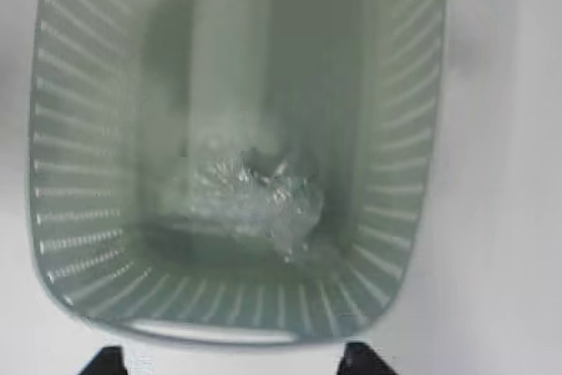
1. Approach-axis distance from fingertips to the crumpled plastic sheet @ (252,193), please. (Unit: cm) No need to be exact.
16 centimetres
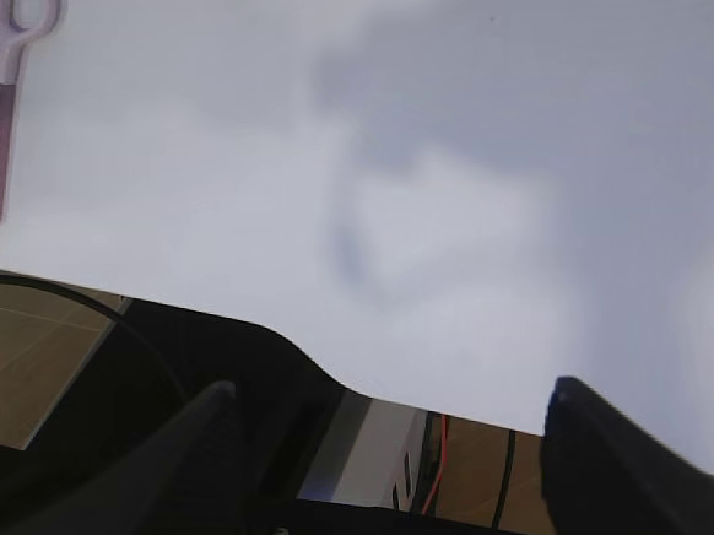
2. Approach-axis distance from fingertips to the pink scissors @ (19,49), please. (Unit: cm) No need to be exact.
18 centimetres
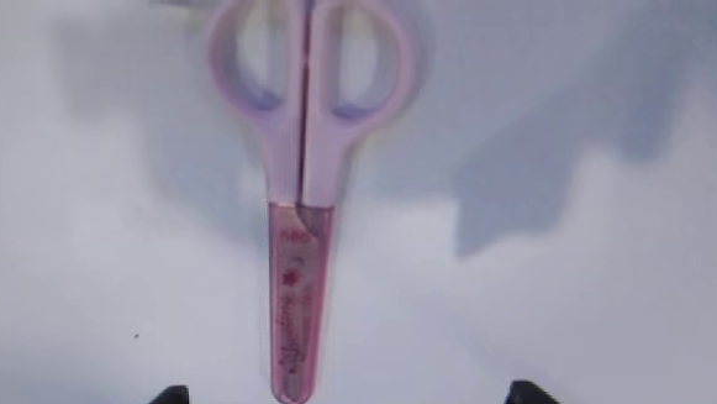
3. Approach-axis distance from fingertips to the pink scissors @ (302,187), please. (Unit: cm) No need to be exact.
6 centimetres
